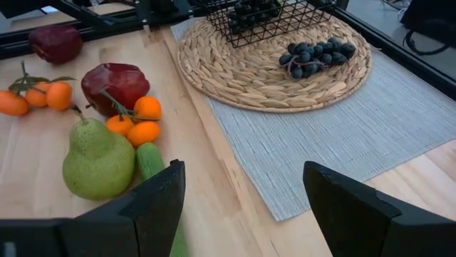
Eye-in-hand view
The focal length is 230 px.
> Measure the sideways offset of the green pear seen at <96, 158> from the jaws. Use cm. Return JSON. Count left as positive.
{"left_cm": 14.5}
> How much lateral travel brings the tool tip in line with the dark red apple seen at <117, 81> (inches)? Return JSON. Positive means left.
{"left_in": 6.4}
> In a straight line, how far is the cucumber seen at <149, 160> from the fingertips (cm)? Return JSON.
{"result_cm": 19.3}
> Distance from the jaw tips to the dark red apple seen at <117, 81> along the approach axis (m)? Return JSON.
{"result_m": 0.224}
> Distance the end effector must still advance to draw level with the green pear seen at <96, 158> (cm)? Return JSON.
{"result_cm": 11.6}
